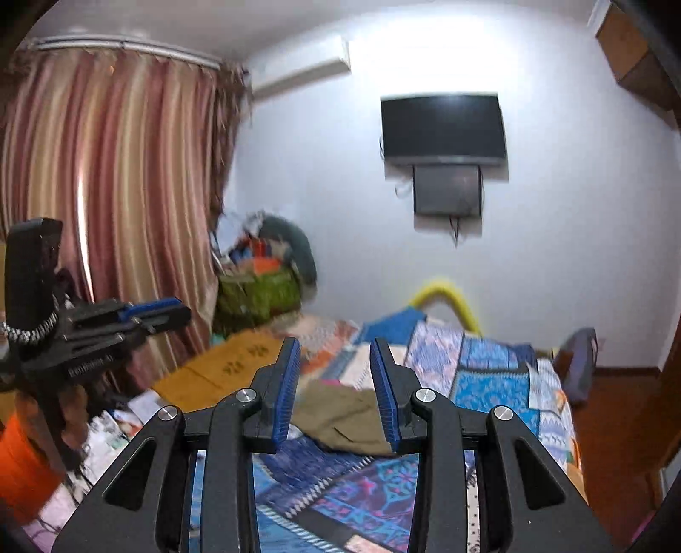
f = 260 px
How far off is the quilt at (490, 374) from whoever took this picture? Tell me briefly.
Answer:
The camera is 0.6 m from the quilt at (490, 374).
How far from the pants at (341, 415) is pixel (550, 294)? Tell me briefly.
Answer:
That's roughly 1.4 m.
Can you tell me whether the pants at (341, 415) or pixel (444, 159) is closer to the camera? Tell me briefly.
Answer:
I'd say the pants at (341, 415).
how far away is pixel (504, 314) from the camera in this shot
Tell me briefly.
Answer:
The camera is 1.3 m from pixel (504, 314).
